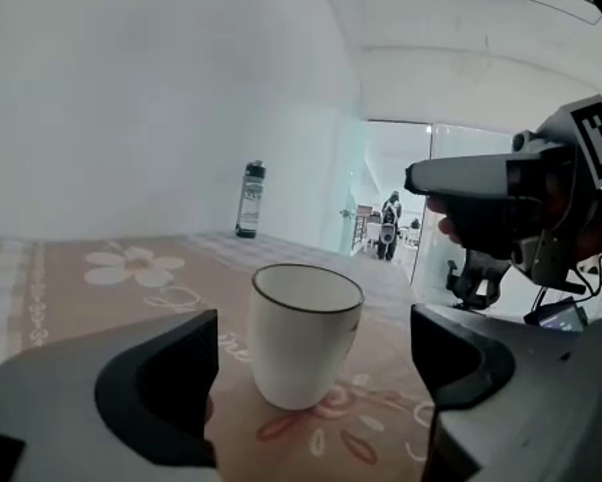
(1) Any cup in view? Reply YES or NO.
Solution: YES.
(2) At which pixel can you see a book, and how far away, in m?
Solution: Not visible.
